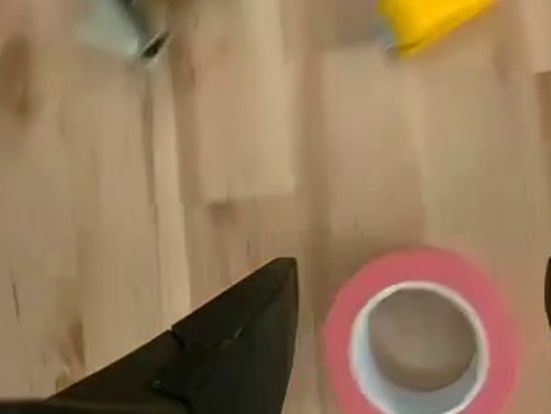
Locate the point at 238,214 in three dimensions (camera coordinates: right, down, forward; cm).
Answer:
(-1.3, 0.3, 21.0)

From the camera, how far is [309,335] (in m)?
0.20

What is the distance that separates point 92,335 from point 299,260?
8.6cm

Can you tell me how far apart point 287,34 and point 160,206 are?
3.16 inches

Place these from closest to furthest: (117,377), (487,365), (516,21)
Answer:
1. (117,377)
2. (487,365)
3. (516,21)

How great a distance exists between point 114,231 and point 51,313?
4.0 cm

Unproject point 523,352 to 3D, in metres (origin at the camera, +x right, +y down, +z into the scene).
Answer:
(0.085, 0.050, 0.179)

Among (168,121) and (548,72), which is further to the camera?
(168,121)

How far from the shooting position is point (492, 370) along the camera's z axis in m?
0.16

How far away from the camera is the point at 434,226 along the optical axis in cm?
18.8

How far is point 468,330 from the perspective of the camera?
184 millimetres

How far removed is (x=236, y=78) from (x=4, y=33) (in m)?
0.10

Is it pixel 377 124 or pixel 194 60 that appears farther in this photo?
pixel 194 60

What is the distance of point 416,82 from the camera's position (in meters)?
0.19

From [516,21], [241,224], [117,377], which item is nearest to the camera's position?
[117,377]

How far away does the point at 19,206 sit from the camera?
23.6cm

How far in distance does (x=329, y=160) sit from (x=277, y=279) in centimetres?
10.8

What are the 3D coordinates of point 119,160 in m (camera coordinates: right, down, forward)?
(-0.058, -0.018, 0.224)

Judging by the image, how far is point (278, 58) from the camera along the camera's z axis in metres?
0.20

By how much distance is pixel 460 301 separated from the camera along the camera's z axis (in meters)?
0.16

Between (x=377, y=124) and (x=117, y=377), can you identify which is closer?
(x=117, y=377)

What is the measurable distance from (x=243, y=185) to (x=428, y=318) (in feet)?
0.27

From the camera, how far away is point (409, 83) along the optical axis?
0.19m
